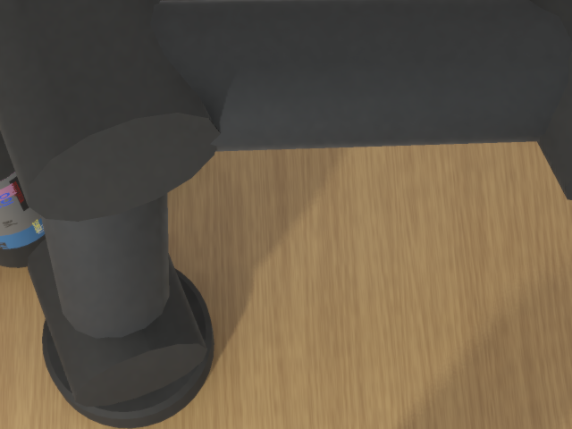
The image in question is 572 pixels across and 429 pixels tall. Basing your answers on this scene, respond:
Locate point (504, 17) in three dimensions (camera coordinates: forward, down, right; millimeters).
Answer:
(631, -89, 98)

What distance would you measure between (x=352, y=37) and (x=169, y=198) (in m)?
0.444

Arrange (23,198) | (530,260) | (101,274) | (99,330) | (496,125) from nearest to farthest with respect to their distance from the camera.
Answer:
(496,125) → (101,274) → (99,330) → (23,198) → (530,260)

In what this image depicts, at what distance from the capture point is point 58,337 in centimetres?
88.6

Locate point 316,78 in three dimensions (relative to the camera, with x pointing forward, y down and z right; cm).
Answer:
(61.3, -6.0, 1.4)

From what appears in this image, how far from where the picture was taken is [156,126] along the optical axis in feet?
1.938

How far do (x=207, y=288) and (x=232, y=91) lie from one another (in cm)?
42.1

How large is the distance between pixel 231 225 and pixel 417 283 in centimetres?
14.3

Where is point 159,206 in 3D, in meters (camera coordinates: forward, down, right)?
(0.727, -0.004, -0.066)

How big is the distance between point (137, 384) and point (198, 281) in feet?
0.418

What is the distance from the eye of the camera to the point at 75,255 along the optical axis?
2.443 ft

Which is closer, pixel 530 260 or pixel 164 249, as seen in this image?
pixel 164 249

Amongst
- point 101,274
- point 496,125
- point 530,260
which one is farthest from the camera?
point 530,260

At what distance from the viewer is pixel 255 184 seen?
1045mm

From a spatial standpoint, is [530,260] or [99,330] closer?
[99,330]

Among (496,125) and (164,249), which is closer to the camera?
(496,125)

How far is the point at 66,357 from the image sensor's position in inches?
34.68

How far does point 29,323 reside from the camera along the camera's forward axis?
3.301 ft

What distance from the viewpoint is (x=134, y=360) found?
863mm

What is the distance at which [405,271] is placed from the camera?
1.018m

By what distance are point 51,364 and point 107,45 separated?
0.416 metres

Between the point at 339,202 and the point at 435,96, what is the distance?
41.8cm

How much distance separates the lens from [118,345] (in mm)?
859
